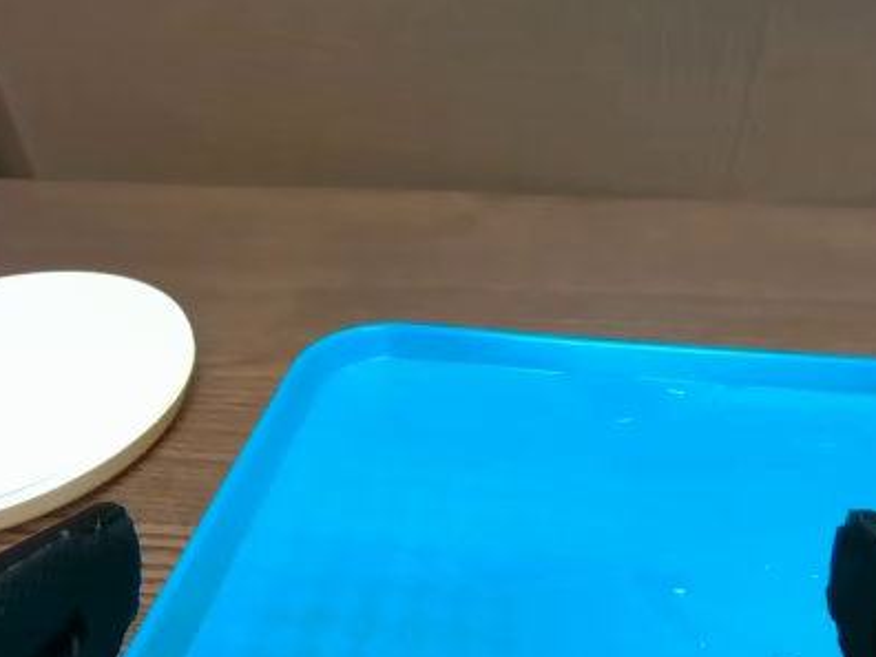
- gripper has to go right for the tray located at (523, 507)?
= Yep
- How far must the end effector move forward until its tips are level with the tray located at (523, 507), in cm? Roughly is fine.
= 17
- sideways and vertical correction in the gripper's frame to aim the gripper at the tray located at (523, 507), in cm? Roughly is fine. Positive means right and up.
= 2, -15
